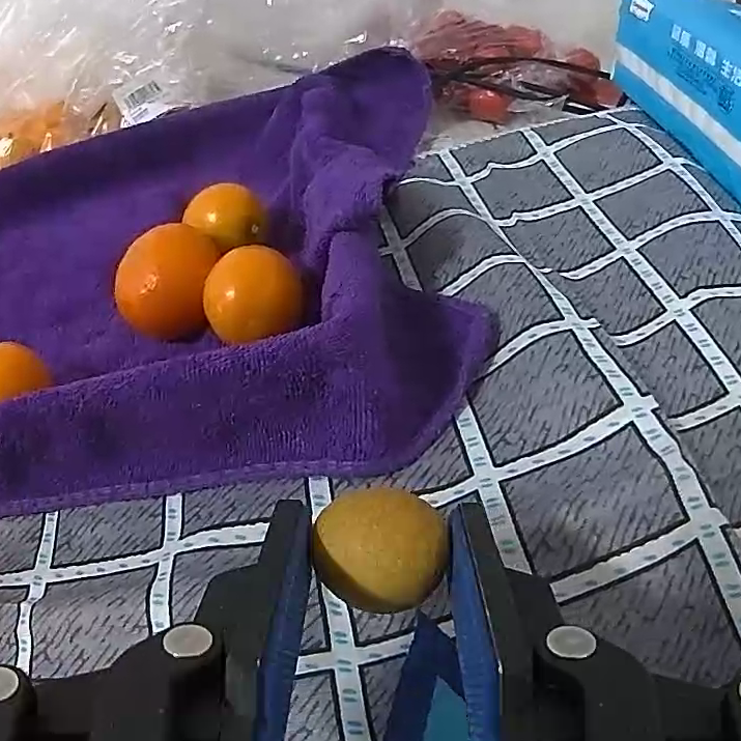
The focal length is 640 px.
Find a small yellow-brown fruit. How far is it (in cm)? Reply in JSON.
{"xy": [380, 551], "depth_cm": 10.7}
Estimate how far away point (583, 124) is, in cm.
28.1
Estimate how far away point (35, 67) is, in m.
0.365
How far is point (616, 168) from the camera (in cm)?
24.9
